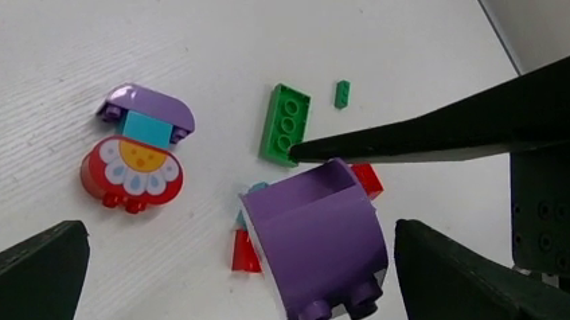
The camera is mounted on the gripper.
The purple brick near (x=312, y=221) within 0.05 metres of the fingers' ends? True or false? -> true
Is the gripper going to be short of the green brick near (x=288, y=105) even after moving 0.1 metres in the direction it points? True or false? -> true
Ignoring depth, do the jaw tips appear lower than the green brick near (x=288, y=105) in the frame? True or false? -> true
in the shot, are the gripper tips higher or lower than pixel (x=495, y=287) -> higher
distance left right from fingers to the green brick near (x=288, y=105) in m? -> 0.032 right
